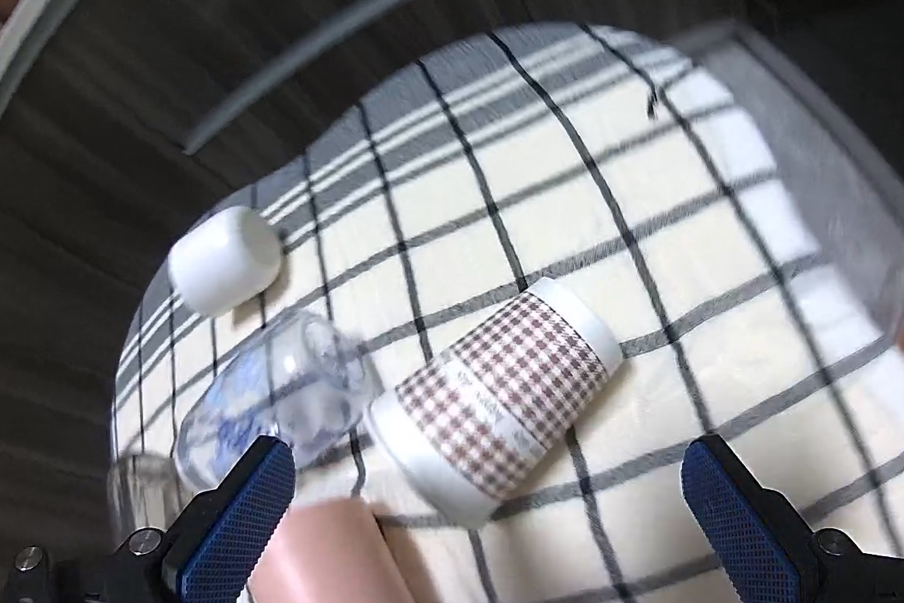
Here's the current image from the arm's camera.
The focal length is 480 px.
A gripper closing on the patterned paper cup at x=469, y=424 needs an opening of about 0.06m.
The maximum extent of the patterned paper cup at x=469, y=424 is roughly 0.09m.
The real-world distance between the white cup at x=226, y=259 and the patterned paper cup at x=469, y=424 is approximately 0.21m.
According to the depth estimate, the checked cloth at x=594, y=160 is 0.26m from the camera.
